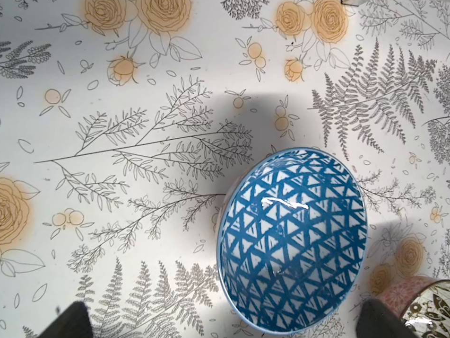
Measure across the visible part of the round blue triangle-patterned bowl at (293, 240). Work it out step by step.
Physical span ≈ 10.8 cm
Edge pixels: (218, 232), (365, 250)
Span in the image = √((365 - 218)² + (250 - 232)²) = 148 px
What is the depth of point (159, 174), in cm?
23.6
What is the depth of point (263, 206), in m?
0.257
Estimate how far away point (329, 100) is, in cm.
28.6
